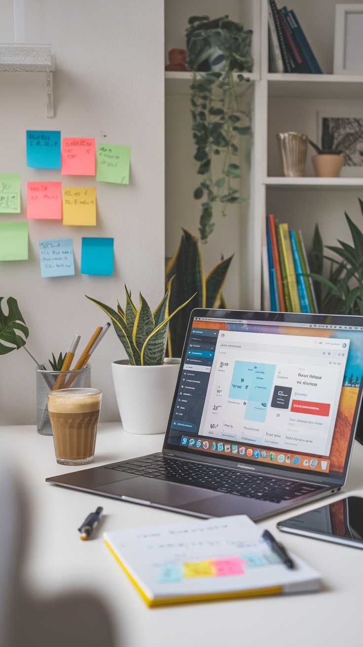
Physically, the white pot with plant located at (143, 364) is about 22 cm in length.
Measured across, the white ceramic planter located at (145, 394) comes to 11 cm.
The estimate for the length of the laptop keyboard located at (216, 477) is 28 cm.
